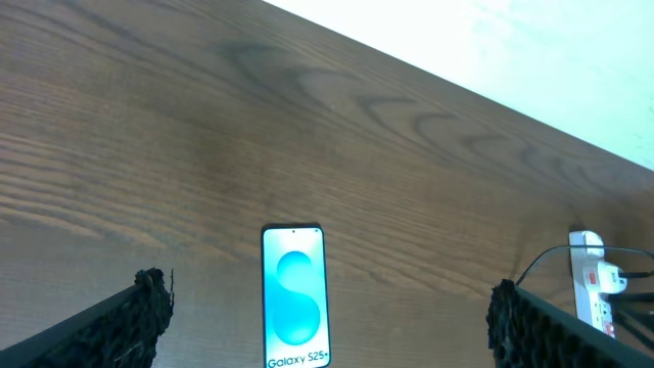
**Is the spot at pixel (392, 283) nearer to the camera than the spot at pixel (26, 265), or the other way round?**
the spot at pixel (26, 265)

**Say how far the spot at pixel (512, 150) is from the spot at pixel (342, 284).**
about 40.5 cm

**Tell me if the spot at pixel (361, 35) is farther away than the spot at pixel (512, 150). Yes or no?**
no

